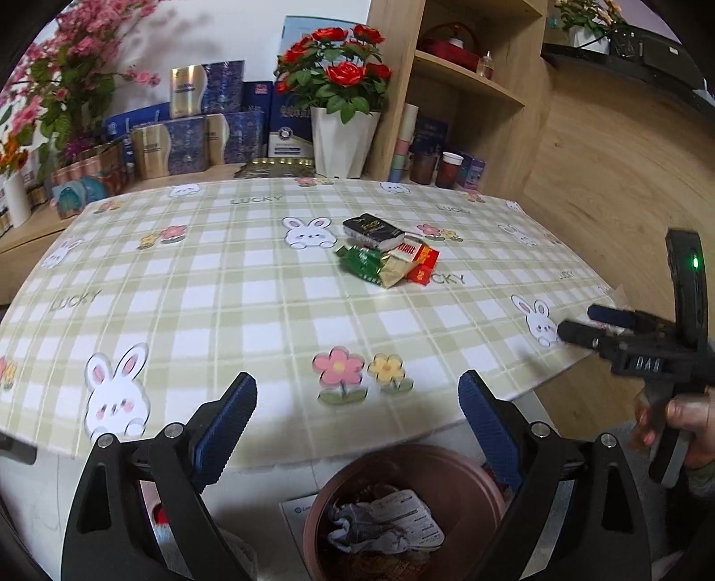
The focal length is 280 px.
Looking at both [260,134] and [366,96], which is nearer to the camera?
[366,96]

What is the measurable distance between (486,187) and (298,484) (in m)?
1.04

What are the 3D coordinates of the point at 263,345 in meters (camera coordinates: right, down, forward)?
(-0.078, 0.041, 0.221)

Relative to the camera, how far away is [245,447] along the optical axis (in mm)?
154

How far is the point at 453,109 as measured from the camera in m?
0.85

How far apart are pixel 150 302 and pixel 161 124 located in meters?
0.63

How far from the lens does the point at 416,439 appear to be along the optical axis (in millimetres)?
182

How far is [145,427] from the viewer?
0.14 m

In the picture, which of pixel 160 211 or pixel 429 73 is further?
pixel 429 73

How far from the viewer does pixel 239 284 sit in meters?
0.27

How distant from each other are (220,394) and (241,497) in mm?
497

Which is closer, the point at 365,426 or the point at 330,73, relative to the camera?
the point at 365,426

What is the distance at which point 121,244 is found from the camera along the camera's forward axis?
0.961 feet

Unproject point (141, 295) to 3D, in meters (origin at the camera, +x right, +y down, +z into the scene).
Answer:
(-0.232, -0.002, 0.232)

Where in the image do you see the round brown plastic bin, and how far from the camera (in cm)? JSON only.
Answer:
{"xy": [404, 513], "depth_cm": 31.9}

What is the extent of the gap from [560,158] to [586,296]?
527mm

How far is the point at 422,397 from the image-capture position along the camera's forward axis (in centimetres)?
20.7

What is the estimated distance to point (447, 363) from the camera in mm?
238
